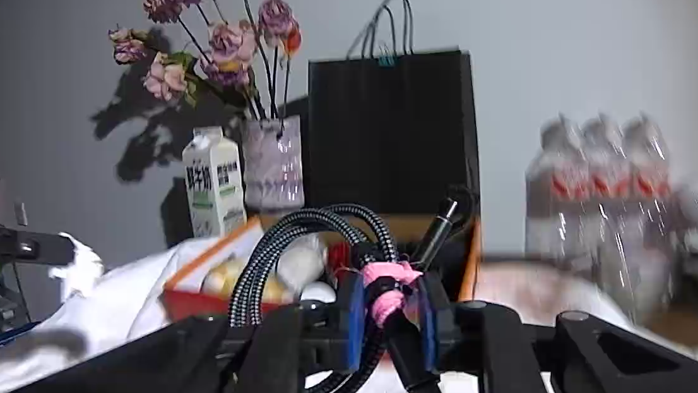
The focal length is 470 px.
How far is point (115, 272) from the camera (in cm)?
58.0
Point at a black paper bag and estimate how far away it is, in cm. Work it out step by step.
Position in the image: (390, 122)
Opposite edges: (308, 140), (476, 129)
Size in the image = √((476 - 308)² + (140 - 129)²) = 168 px
Physical size ≈ 26.0 cm
Depth = focal length × physical size / size in the image = 470 × 26.0 / 168 = 72.7 cm
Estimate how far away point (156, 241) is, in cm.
106.0
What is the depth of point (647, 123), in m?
0.630
